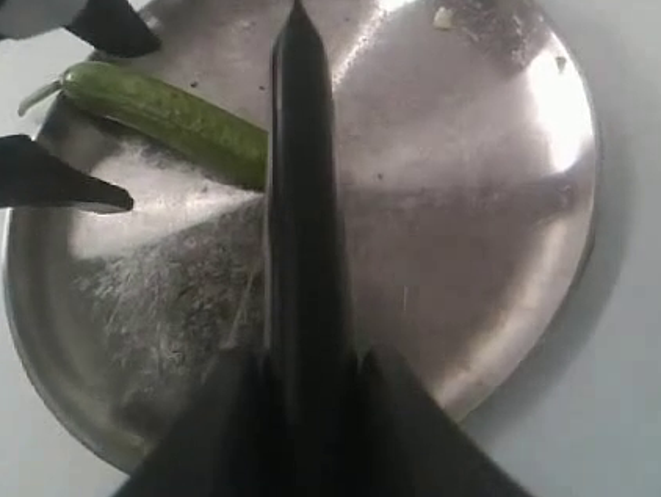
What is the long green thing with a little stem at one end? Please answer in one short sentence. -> It looks like a cucumber.
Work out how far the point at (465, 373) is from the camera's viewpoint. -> Approximately 0.296 m
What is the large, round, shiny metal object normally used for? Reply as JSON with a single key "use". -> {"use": "holding or serving food"}
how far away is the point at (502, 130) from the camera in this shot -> Approximately 0.340 m
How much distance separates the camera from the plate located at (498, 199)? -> Approximately 0.326 m
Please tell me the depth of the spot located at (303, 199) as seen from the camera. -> Approximately 0.128 m
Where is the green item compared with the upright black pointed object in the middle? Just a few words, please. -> To the left of it
